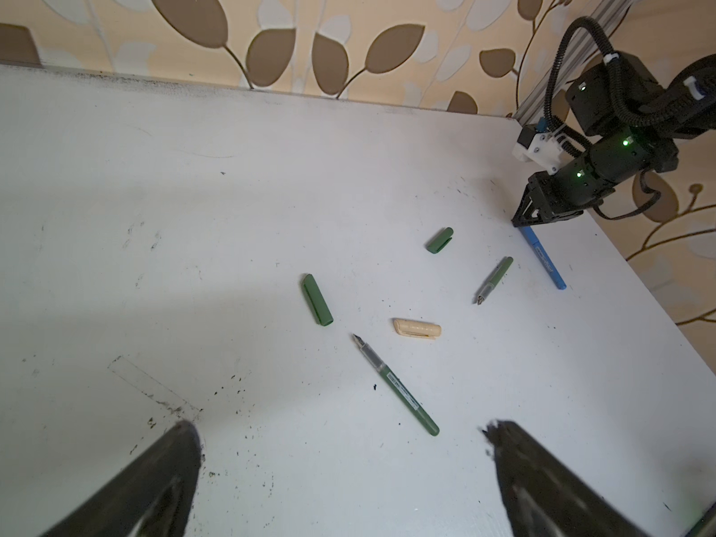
Should the TCP slide left or right to align with the tan cap?
(A) left (B) right
-> B
Give the depth of the tan cap relative to the camera.
(A) 7.1 inches (B) 13.9 inches
-> B
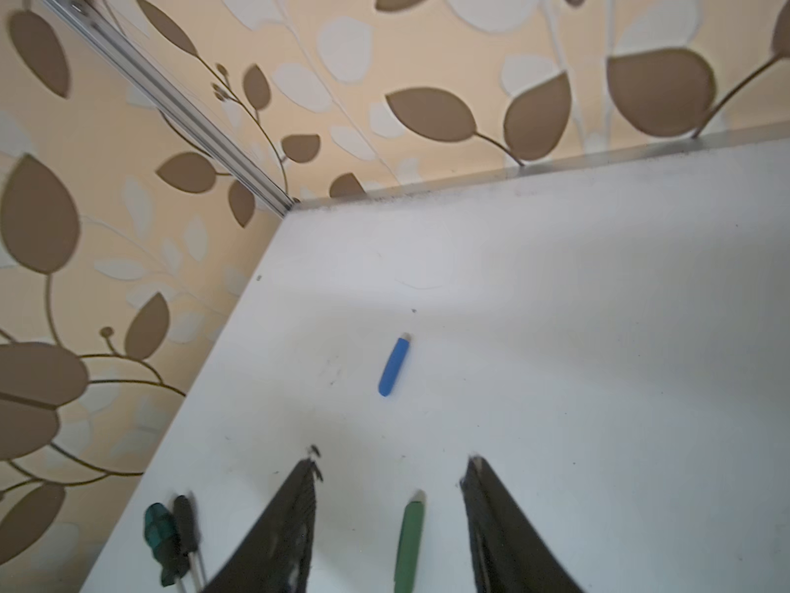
Should the TCP slide left or right to align with the green cap located at <409, 544>?
(A) left (B) right
-> B
Give the depth of the blue cap located at <394, 366> relative to the camera.
(A) 26.1 inches (B) 13.6 inches
-> B
